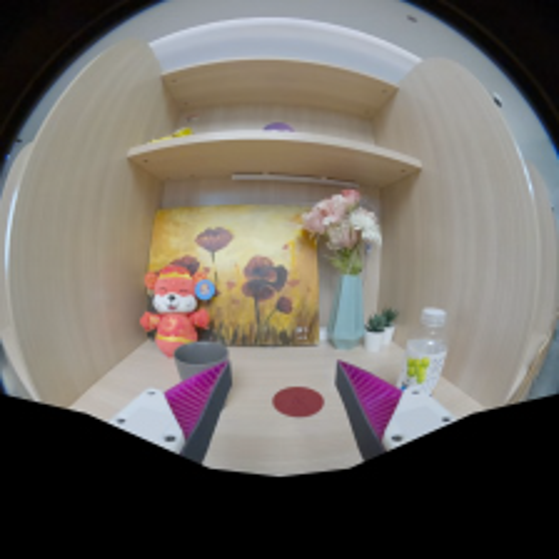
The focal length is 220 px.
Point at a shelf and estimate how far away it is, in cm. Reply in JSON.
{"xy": [275, 155], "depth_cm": 48.1}
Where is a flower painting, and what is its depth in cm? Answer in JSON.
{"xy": [238, 280], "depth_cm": 58.1}
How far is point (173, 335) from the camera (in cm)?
46.1
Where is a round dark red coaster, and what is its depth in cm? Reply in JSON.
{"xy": [298, 400], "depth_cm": 33.7}
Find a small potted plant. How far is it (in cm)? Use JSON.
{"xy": [380, 328], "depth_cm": 53.7}
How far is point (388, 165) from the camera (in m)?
0.458
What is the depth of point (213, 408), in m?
0.103
